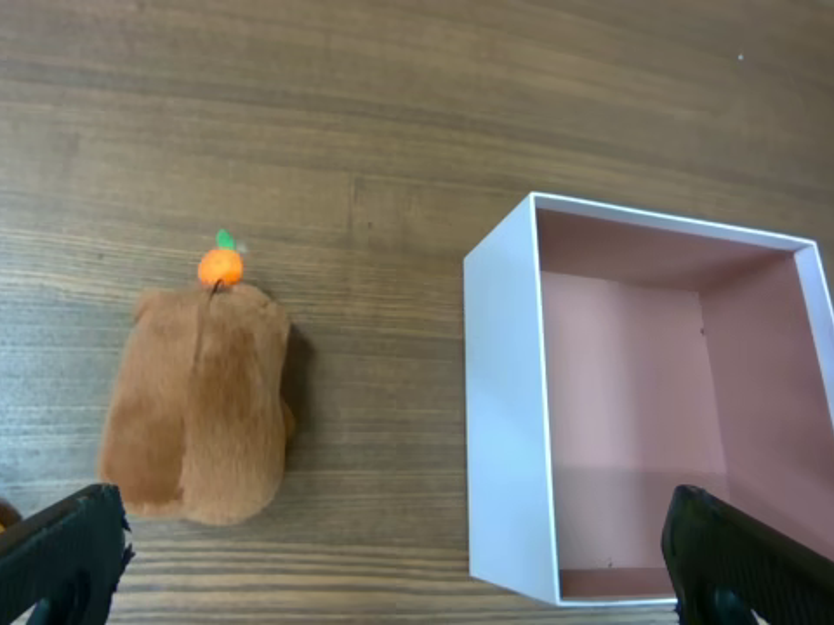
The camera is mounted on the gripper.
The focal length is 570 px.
Is the container seen at 657,372 inside 20 cm of the manipulator's finger tips? (yes/no) Answer: no
Relative to the gripper, how far over to the left or right is the brown plush? Use cm. Roughly is fine. Answer: Best guess: 8 cm to the left.
How much more must the gripper move forward for its fingers to be level with the brown plush? Use cm. Roughly is fine. Answer: Estimated 10 cm.
